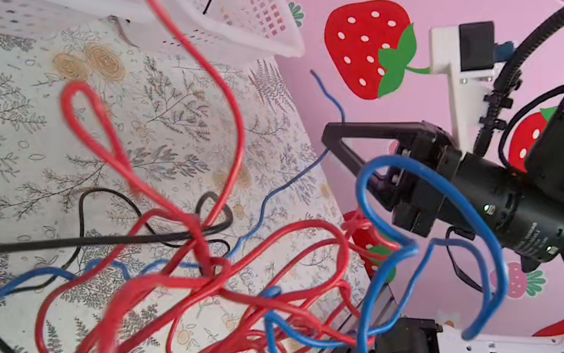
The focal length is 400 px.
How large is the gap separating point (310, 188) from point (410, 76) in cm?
26.8

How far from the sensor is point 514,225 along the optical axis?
271mm

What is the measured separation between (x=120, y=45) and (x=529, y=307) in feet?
2.37

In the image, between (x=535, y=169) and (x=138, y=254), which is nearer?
(x=535, y=169)

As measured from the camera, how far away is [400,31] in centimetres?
71.8

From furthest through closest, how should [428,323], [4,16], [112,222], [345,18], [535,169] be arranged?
1. [345,18]
2. [428,323]
3. [112,222]
4. [4,16]
5. [535,169]

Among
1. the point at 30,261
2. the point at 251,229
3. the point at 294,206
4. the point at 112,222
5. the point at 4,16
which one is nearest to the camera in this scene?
the point at 30,261

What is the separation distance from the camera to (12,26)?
35.8cm

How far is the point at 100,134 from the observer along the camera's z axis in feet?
1.35

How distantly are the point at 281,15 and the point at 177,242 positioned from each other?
1.188 feet

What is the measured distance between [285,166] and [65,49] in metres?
0.31

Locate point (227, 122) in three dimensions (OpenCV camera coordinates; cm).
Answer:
(-6.6, -6.6, 57.5)

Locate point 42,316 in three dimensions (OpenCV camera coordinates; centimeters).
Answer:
(-15.3, 8.8, 30.8)

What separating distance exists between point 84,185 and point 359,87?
525mm

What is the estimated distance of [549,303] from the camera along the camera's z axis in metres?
0.62

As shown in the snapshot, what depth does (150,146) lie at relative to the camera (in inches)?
17.78

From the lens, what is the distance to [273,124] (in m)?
0.68

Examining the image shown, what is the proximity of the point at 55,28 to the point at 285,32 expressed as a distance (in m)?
0.32

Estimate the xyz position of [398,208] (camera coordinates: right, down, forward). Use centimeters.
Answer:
(8.5, 2.2, 27.8)

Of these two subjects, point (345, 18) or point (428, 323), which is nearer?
point (428, 323)

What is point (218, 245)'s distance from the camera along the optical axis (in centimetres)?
46.4

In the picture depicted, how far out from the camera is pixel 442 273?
2.346 ft
